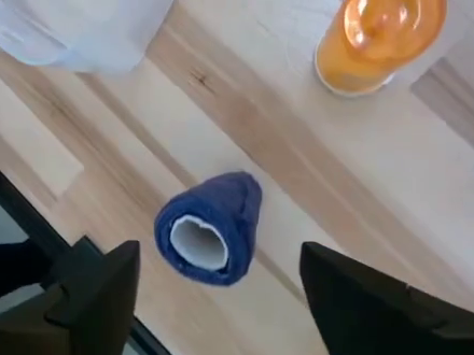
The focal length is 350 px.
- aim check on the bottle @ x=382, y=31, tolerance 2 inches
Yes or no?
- No
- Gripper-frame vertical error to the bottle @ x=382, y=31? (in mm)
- Up by 68 millimetres.
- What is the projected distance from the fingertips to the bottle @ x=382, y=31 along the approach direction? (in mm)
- Roughly 52 millimetres.
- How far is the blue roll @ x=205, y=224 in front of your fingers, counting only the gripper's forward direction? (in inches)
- Roughly 0.7 inches.
